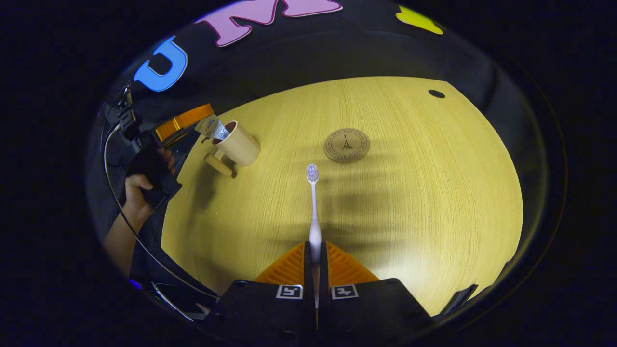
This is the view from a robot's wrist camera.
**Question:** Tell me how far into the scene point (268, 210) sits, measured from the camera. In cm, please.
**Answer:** 28.4 centimeters.

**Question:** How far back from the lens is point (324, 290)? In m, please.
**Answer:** 0.062 meters.

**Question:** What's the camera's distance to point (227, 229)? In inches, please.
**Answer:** 11.5 inches.

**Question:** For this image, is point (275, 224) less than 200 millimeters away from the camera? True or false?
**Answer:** False.

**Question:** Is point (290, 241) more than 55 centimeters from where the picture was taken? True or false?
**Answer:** False.

